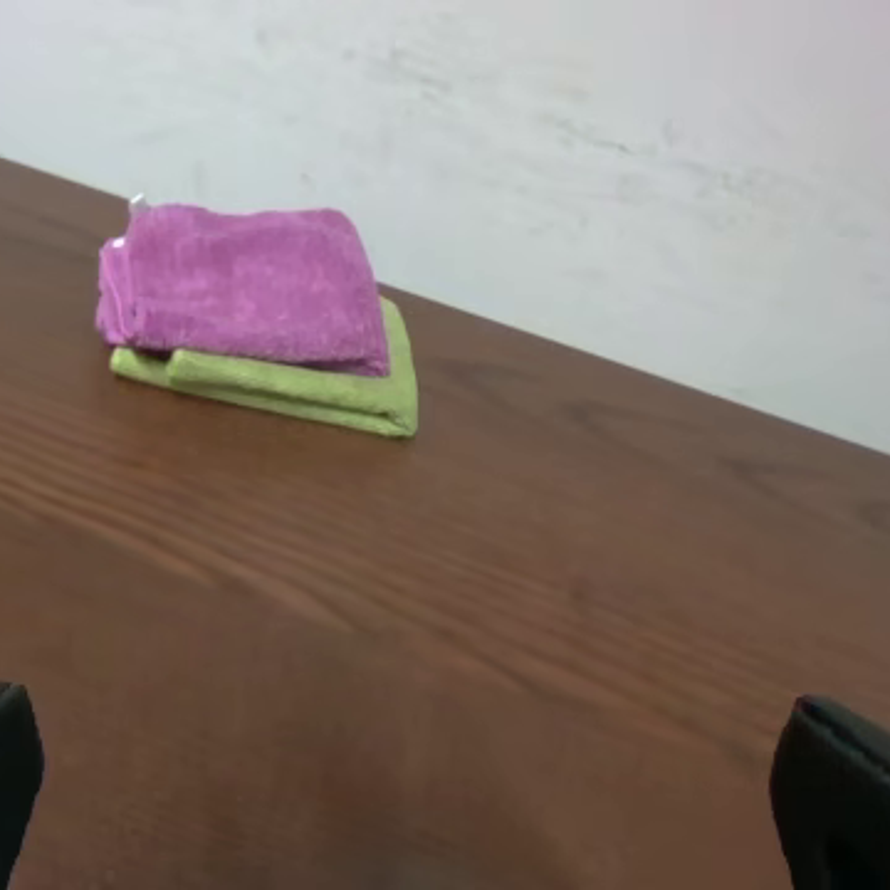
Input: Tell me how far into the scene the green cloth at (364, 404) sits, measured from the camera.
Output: approximately 440 millimetres
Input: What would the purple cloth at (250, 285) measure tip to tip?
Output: approximately 156 millimetres
